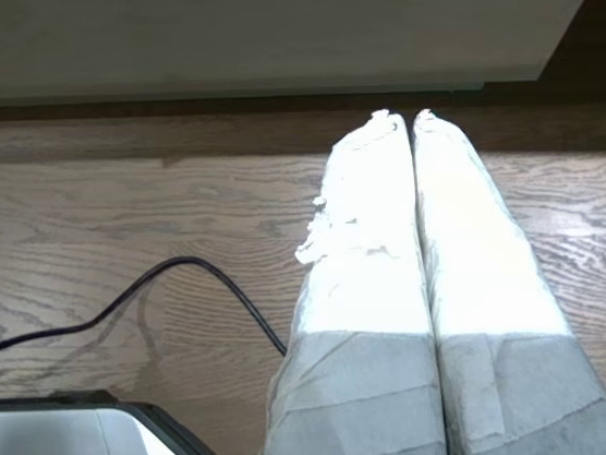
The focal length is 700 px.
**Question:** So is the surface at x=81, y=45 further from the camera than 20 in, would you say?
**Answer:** Yes

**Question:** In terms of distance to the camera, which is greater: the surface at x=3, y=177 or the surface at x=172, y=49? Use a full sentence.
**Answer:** Of the surface at x=3, y=177 and the surface at x=172, y=49, the more distant from the viewpoint is the surface at x=3, y=177.

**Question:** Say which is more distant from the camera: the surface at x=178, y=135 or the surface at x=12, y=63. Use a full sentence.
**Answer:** Depth comparison of the surface at x=178, y=135 and the surface at x=12, y=63: the farther is the surface at x=178, y=135.

